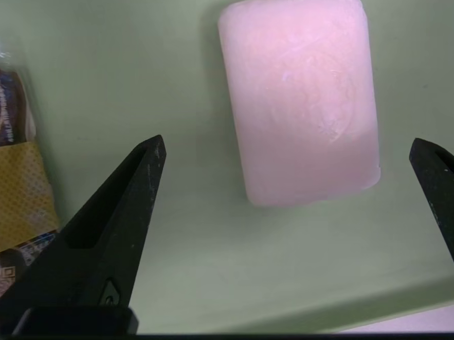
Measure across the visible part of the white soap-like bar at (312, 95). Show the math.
Physical size ≈ 5.8 cm
Endpoints: (232, 108), (372, 86)
Size in the image = sqrt((372 - 232)^2 + (108 - 86)^2) = 142 px
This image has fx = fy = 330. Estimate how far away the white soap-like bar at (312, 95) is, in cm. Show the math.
Distance from the camera = focal length * physical size / size in the image = 330 * 5.8 / 142 = 13.5 cm
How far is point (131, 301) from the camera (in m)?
0.177
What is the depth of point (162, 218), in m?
0.170
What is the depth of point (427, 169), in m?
0.110
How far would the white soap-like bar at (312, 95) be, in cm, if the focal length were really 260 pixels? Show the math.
Distance from the camera = focal length * physical size / size in the image = 260 * 5.8 / 142 = 10.6 cm
